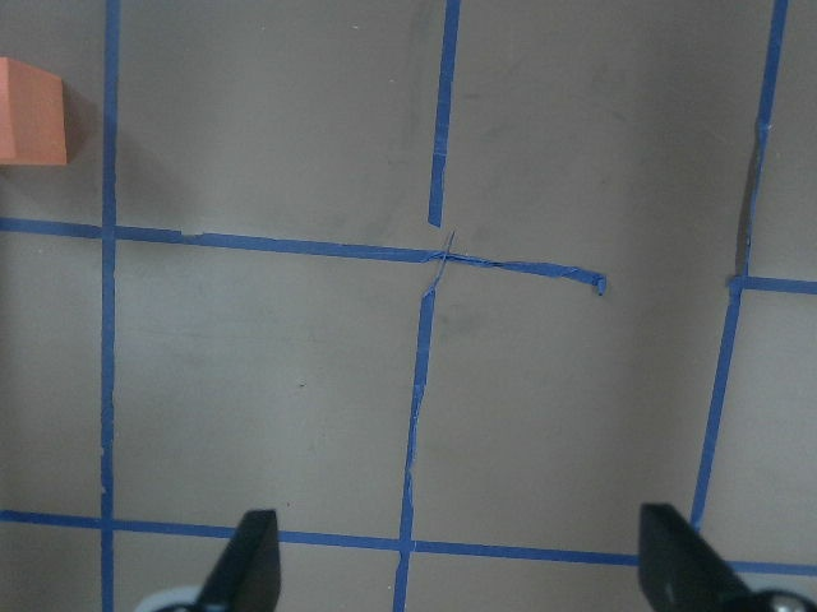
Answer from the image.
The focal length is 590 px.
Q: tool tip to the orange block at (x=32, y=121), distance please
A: 406 mm
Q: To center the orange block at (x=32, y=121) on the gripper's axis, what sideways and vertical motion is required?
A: 272 mm left, 159 mm up
